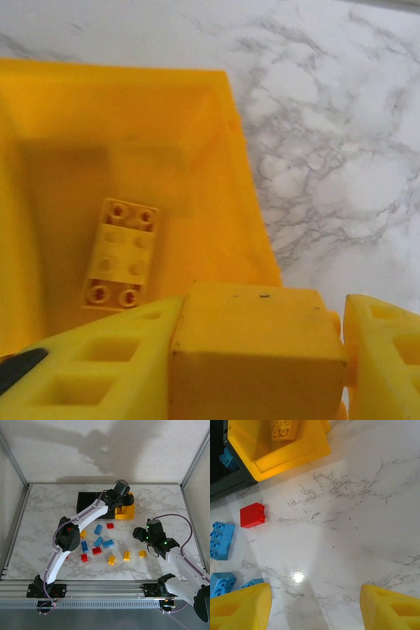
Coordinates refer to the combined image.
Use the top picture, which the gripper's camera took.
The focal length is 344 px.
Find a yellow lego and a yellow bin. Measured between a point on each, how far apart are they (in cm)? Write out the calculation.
Yellow lego: at (122, 254), depth ≈ 19.7 cm
Yellow bin: at (243, 201), depth ≈ 18.4 cm
Difference in the image plane ≈ 7.7 cm
Depth difference = 19.7 - 18.4 = 1.3 cm
Straight-line distance = sqrt(difference in the image plane^2 + depth difference^2) = sqrt(7.7^2 + 1.3^2) = 7.8 cm
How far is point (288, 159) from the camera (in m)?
0.293
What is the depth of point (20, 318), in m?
0.126
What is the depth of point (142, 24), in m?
0.264
